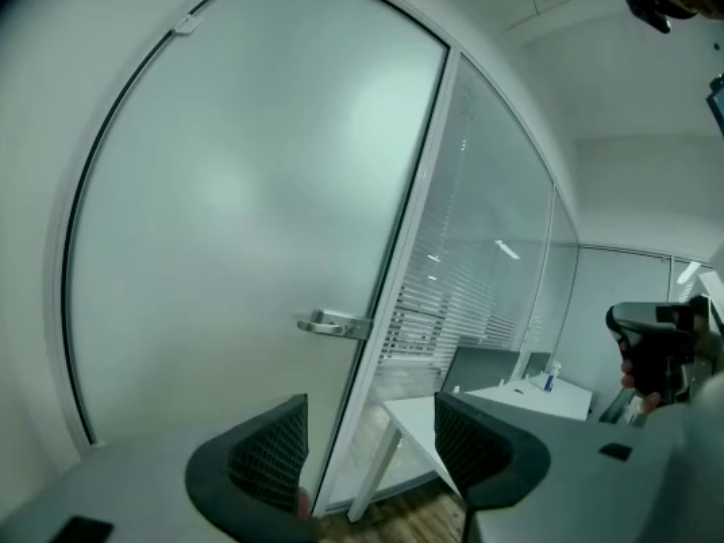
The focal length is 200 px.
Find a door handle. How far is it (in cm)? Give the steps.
Location: (335, 324)
Opposite edges: (309, 320), (370, 331)
Apparent size = √((370 − 309)² + (331 − 320)²) = 62 px
True size ≈ 18.4 cm
Depth = focal length × true size / apparent size = 200 × 18.4 / 62 = 59.4 cm
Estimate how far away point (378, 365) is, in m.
0.664
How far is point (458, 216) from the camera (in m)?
0.724
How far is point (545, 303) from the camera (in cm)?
131.0
